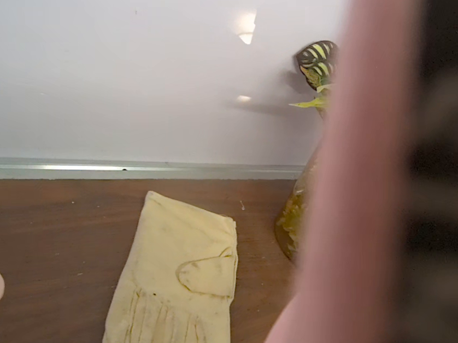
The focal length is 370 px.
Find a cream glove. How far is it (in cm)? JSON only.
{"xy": [174, 293], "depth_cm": 41.3}
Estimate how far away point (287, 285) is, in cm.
51.4
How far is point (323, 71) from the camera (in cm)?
51.3
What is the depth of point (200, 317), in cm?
40.7
